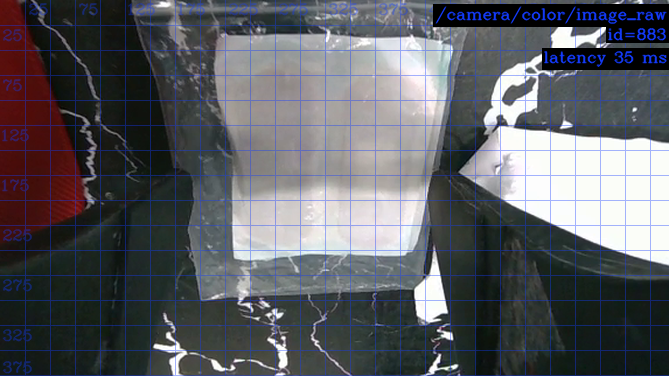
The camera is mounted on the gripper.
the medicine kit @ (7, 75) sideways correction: 7 cm to the left
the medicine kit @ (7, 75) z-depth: 11 cm
